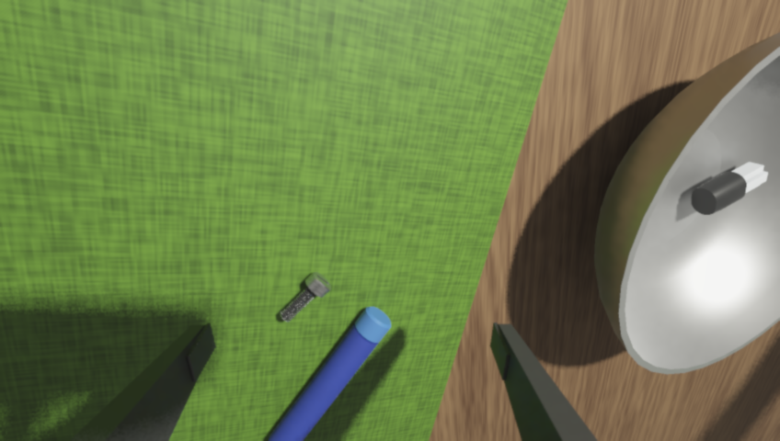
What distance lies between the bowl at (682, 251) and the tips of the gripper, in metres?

approx. 0.202 m

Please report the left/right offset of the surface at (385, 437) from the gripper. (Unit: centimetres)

1.0 cm right

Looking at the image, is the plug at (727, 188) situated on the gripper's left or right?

right

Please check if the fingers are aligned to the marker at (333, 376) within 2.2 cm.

no

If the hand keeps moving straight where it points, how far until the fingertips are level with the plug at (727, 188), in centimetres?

approx. 7.5 cm

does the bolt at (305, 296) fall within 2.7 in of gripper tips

yes

